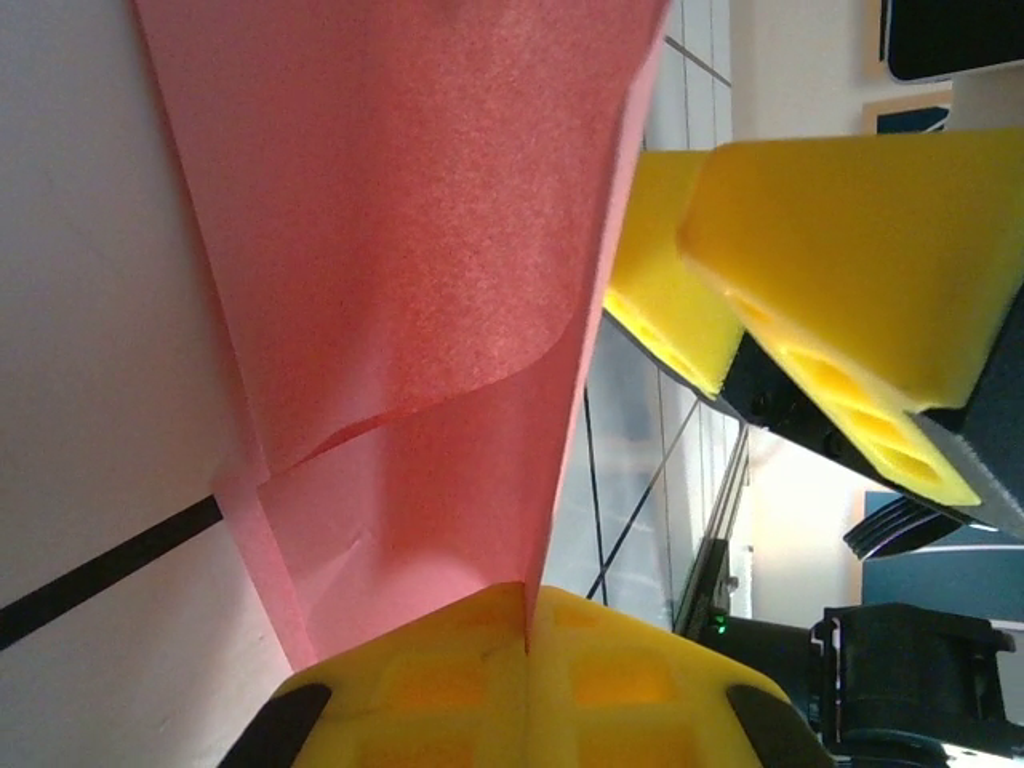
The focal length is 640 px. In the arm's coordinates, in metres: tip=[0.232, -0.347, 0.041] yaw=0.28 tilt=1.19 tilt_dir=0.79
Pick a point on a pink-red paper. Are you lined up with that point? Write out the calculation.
Pink-red paper: pixel (308, 104)
Spot straight below the gripper: (340, 588)
Gap right in the image ~ -0.015 m
Gap up in the image ~ 0.075 m
Image right, in the arm's axes = (cos(yaw), sin(yaw)) = (cos(0.28), sin(0.28)) = (0.961, 0.276)
Image up, in the arm's axes = (-sin(yaw), cos(yaw)) = (-0.276, 0.961)
Move = gap right * image right + gap up * image up = -0.015 * (0.961, 0.276) + 0.075 * (-0.276, 0.961) = (-0.035, 0.068) m
Goal = tip + move = (0.232, -0.347) + (-0.035, 0.068) = (0.197, -0.279) m
Distance to move = sqrt((-0.035)**2 + 0.068**2) = 0.076 m
Lined up (within 0.02 m)? 0.076 >= 0.02, so no
